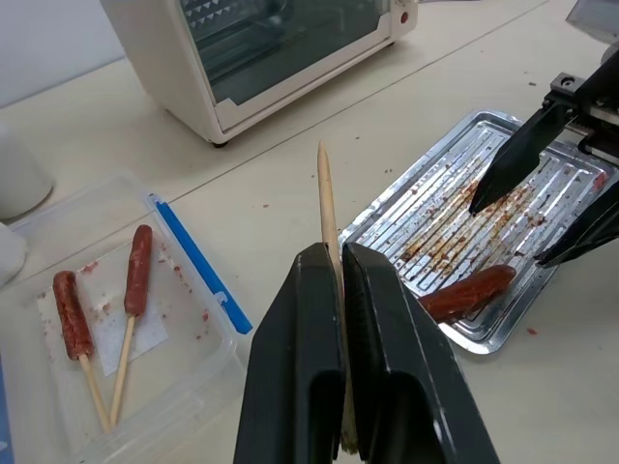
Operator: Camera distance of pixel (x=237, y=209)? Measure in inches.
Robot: 14.2 inches
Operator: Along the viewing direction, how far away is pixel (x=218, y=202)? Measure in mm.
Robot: 372 millimeters
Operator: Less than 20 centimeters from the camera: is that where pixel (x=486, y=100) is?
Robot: no
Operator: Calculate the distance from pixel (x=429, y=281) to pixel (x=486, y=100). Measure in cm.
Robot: 23.7 centimeters
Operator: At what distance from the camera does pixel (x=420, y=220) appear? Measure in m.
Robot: 0.306 meters
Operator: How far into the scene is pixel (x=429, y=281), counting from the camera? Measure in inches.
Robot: 10.5 inches
